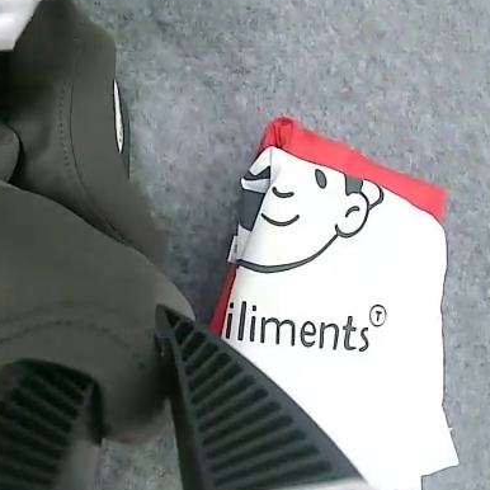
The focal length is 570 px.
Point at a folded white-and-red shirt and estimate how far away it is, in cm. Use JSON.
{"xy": [340, 301], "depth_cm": 29.8}
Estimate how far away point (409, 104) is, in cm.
40.9
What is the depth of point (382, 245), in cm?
31.1
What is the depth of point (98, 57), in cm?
22.7
